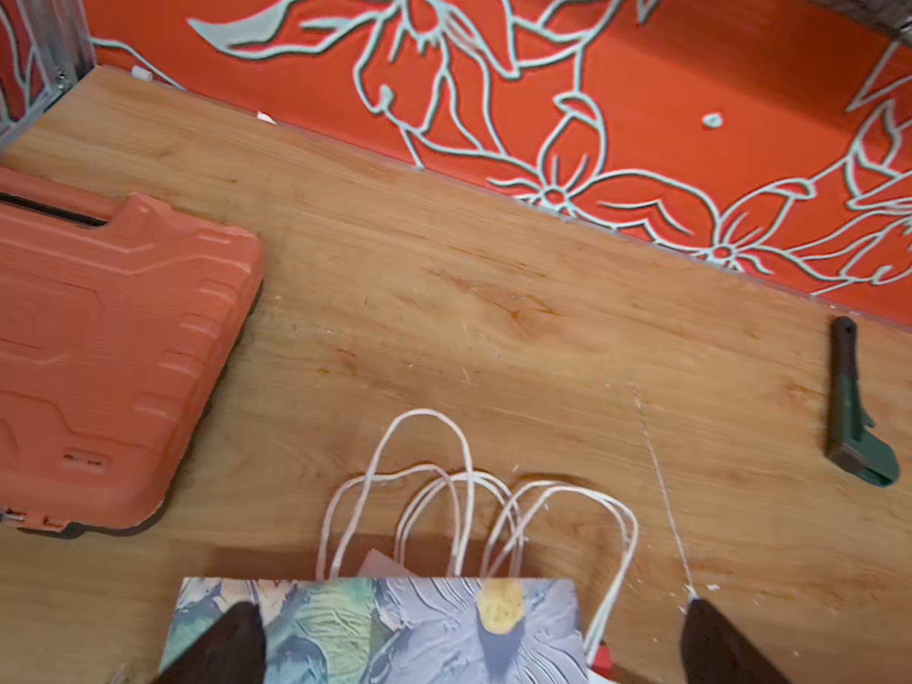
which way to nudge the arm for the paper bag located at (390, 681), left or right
left
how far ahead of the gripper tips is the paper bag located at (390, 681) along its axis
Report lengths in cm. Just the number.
9
